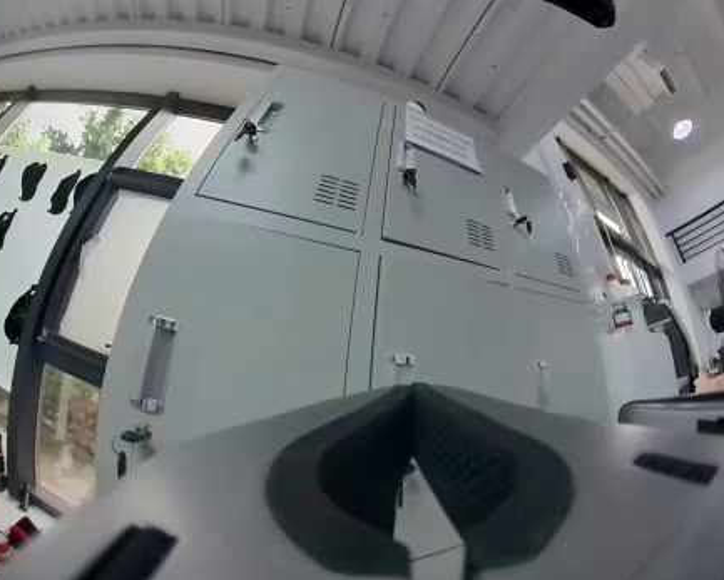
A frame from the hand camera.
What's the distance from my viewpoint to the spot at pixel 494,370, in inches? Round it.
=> About 14 inches from the camera.
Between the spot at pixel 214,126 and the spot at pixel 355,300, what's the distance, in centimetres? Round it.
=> Approximately 155 centimetres.
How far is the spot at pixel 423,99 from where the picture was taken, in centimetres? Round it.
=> 119 centimetres, roughly.
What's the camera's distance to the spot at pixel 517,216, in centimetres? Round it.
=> Its depth is about 51 centimetres.
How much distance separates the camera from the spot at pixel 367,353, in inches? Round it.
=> The camera is 13 inches from the spot at pixel 367,353.
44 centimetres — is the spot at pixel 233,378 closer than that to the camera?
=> yes
